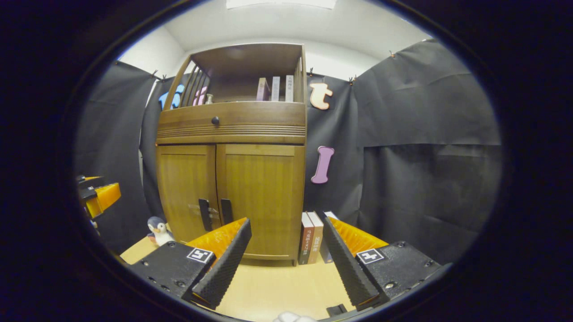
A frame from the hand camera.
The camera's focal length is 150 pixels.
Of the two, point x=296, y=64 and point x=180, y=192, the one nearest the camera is point x=180, y=192.
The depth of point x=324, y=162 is 40.1 in.
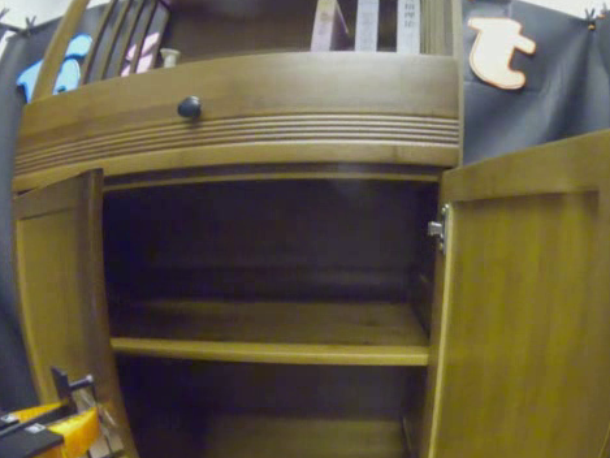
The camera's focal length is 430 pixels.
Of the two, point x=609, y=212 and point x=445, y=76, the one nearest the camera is point x=609, y=212.
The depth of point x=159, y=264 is 32.7 in.
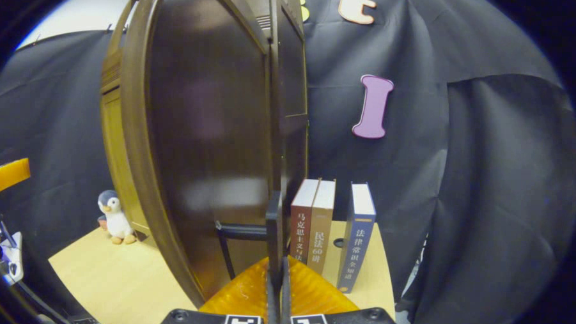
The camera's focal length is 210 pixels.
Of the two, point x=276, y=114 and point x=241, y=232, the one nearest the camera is point x=241, y=232.
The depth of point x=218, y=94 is 5.9 in.
